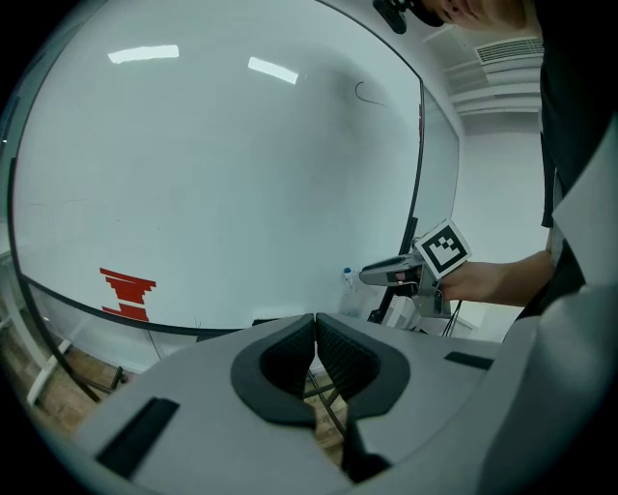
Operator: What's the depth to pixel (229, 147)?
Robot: The range from the camera to pixel (229, 147) is 6.8 in.
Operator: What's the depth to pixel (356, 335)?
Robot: The range from the camera to pixel (356, 335) is 2.8 in.
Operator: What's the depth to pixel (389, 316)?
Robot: The range from the camera to pixel (389, 316) is 38.7 in.
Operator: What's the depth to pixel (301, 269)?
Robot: The range from the camera to pixel (301, 269) is 10.9 in.
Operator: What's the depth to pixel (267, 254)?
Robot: The range from the camera to pixel (267, 254) is 9.5 in.
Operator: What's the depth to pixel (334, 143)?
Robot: The range from the camera to pixel (334, 143) is 9.3 in.
